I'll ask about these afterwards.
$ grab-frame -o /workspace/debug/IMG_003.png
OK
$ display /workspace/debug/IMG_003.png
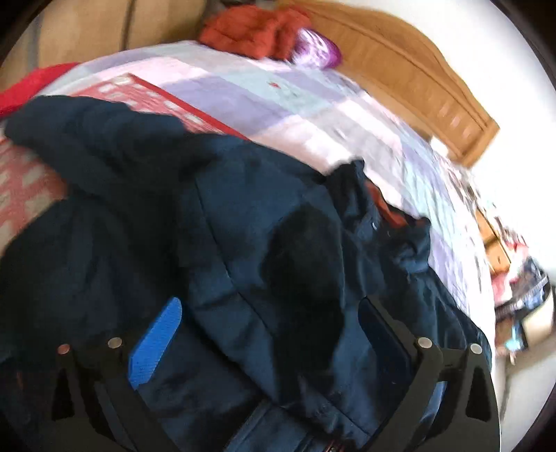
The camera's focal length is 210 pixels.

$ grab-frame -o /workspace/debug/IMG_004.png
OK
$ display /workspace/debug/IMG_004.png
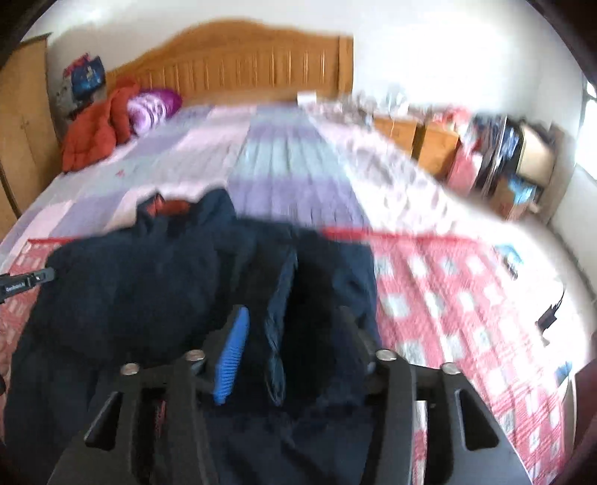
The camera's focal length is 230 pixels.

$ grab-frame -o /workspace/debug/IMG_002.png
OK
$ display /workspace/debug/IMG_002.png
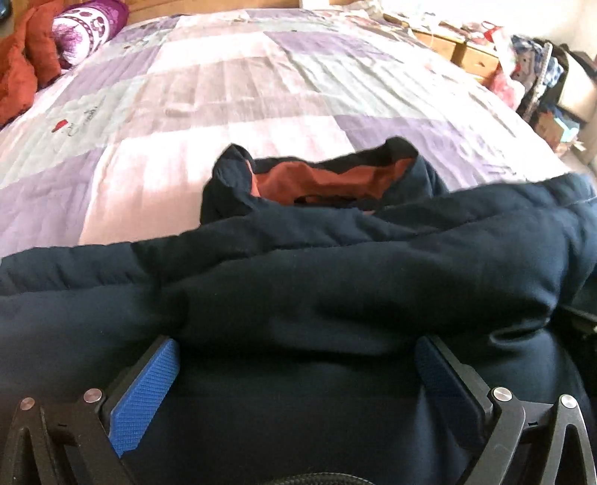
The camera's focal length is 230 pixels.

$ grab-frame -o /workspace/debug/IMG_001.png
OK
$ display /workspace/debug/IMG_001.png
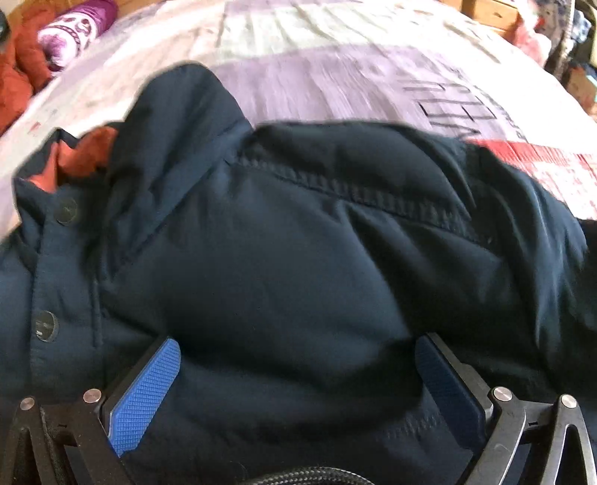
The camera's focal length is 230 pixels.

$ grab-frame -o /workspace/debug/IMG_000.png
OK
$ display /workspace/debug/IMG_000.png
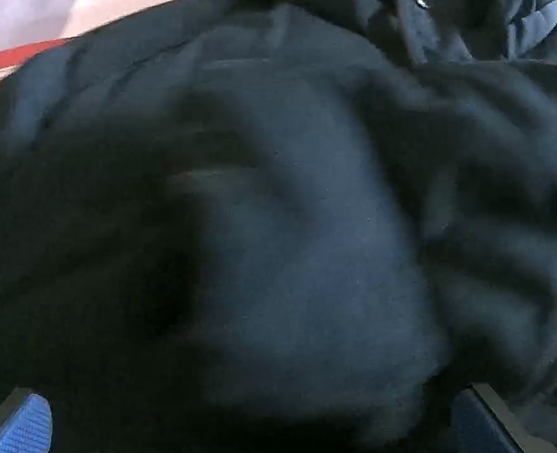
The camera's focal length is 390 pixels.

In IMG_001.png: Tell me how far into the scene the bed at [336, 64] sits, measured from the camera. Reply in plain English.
Depth: 204 millimeters.
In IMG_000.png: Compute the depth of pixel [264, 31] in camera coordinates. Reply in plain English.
It's about 183 millimeters away.
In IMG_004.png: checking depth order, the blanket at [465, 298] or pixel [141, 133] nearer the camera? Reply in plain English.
The nearer one is the blanket at [465, 298].
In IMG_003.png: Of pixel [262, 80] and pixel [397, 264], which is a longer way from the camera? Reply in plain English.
Pixel [262, 80] is deeper.
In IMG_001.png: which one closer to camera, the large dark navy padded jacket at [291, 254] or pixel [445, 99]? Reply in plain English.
The large dark navy padded jacket at [291, 254] is closest.
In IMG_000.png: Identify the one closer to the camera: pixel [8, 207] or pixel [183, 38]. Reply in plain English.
Pixel [8, 207], by the look of it.
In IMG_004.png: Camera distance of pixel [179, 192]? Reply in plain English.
Estimated at 523 millimeters.
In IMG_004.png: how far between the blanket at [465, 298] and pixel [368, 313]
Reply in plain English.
Around 255 millimeters, point to point.
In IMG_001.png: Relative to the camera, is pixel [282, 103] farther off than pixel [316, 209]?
Yes.
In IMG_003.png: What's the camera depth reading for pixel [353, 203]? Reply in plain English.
Estimated at 254 millimeters.
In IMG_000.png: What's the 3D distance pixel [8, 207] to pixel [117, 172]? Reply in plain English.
Approximately 54 millimeters.
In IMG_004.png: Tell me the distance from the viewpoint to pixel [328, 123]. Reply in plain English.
Close to 1031 millimeters.
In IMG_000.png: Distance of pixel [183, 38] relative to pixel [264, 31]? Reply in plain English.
42 millimeters or so.
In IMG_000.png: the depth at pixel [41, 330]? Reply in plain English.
Looks like 125 millimeters.
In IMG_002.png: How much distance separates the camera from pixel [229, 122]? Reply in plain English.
Around 248 millimeters.
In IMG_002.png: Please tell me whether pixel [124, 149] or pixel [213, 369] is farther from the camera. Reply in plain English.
Pixel [124, 149], I'd say.
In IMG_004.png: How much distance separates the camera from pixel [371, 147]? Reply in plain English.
I'd say 807 millimeters.
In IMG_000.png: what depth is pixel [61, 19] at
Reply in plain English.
Close to 249 millimeters.
